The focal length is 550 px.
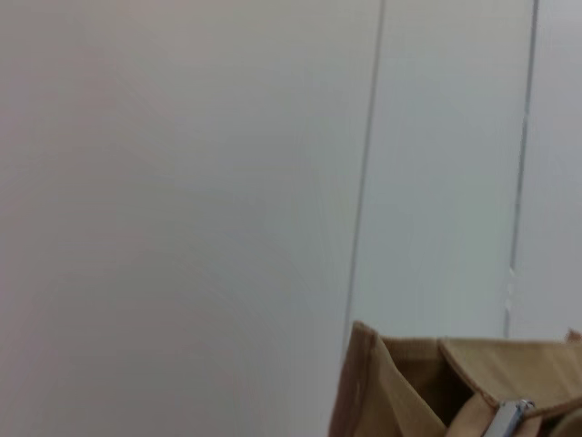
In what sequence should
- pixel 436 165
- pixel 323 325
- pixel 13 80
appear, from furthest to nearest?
pixel 436 165 > pixel 323 325 > pixel 13 80

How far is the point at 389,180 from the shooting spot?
647 mm

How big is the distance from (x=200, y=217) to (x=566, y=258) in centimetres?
63.5

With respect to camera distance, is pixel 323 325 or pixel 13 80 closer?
pixel 13 80

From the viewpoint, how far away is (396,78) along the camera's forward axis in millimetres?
644

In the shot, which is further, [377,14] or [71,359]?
[377,14]

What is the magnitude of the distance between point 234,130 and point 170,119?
0.061m

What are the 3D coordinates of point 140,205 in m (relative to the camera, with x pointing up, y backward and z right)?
(0.012, -0.428, -0.111)

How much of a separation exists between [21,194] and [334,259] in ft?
1.030

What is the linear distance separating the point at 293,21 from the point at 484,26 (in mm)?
398

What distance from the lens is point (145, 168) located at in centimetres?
42.7

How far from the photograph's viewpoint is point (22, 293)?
1.251 ft

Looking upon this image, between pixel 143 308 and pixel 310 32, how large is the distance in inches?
11.79

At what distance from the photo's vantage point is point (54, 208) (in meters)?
0.390

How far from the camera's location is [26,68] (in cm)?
37.3

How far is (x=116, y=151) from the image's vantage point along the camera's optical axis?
16.27 inches

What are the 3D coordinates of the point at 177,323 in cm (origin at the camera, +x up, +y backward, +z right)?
(-8.4, -45.5, -8.8)

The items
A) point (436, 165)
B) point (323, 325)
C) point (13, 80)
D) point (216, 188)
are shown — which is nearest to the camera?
point (13, 80)

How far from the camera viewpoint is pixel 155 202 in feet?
1.427

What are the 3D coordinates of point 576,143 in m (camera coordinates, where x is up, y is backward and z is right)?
(0.119, -0.859, 0.448)

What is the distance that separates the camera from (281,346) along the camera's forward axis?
53.6 cm

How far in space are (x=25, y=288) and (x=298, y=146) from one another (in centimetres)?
27.0
